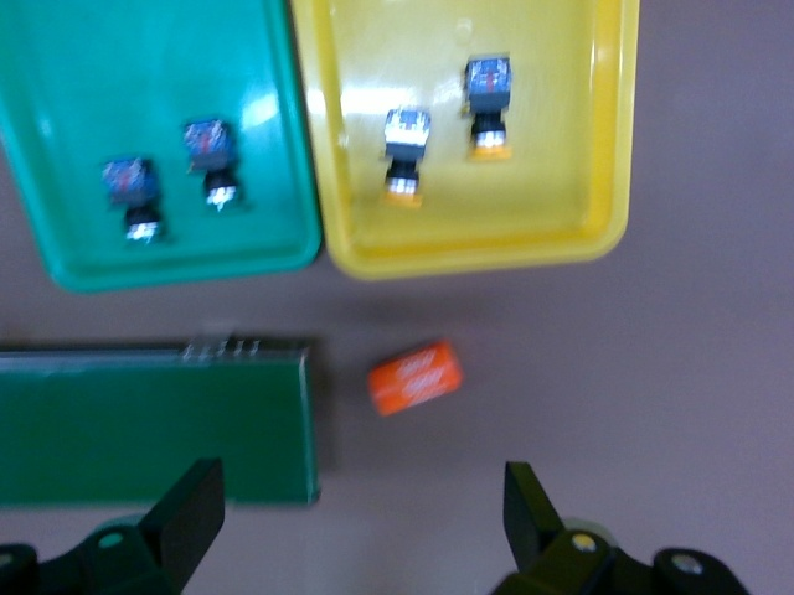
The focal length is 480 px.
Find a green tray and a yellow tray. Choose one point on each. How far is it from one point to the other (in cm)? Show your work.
Green tray: pixel (75, 248), depth ≈ 44.7 cm
Yellow tray: pixel (584, 234), depth ≈ 43.6 cm
Difference in the image plane ≈ 47.4 cm
Depth difference = 44.7 - 43.6 = 1.1 cm
Distance = sqrt(difference in the image plane^2 + depth difference^2) = sqrt(47.4^2 + 1.1^2) = 47.4 cm
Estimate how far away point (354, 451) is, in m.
0.523
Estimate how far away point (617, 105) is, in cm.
39.0
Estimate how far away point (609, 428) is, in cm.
51.5
